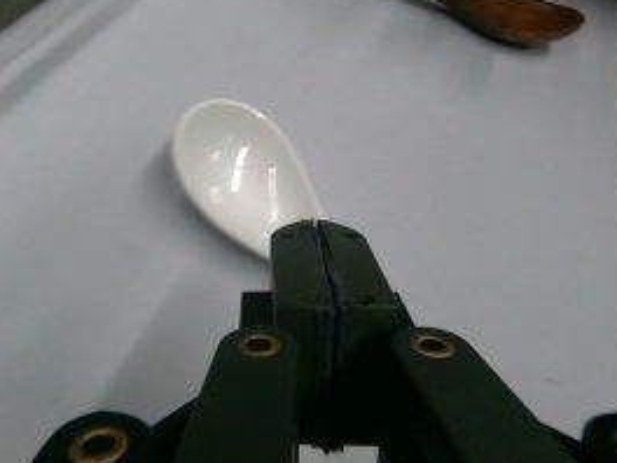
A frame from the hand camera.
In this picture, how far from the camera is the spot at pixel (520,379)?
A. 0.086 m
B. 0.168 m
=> B
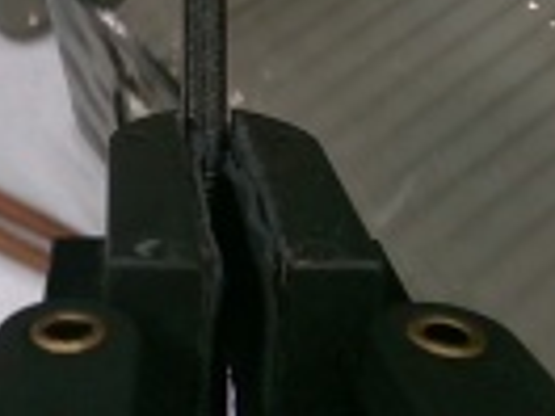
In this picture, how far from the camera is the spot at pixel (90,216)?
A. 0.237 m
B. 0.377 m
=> A
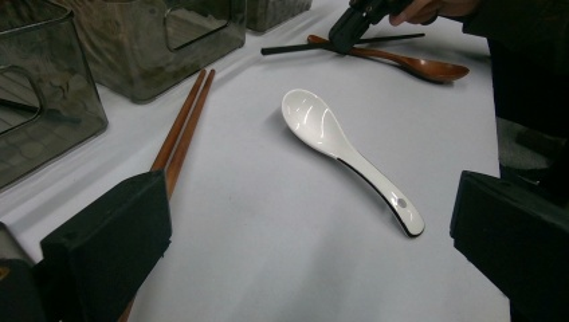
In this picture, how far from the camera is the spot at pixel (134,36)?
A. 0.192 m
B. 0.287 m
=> A
